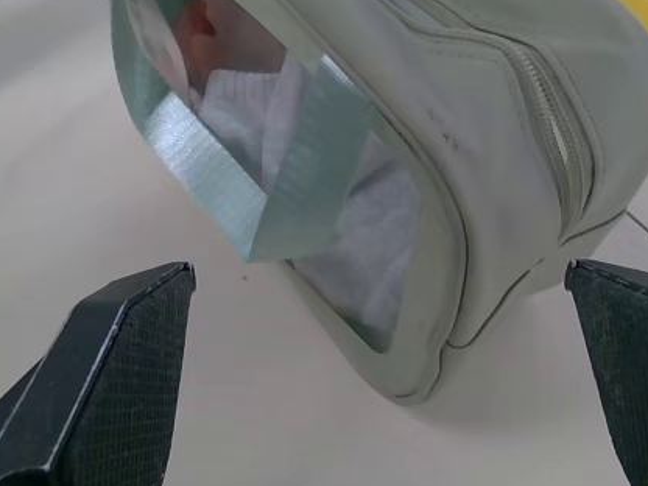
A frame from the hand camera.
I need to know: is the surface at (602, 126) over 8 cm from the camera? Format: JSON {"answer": true}
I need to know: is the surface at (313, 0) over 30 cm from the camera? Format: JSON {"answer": false}
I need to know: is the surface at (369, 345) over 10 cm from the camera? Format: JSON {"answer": true}
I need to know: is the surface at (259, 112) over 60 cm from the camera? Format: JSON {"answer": false}
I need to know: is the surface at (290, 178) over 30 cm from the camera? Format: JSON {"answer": false}
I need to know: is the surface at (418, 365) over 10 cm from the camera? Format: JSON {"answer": true}
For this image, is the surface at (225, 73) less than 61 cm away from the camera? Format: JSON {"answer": true}
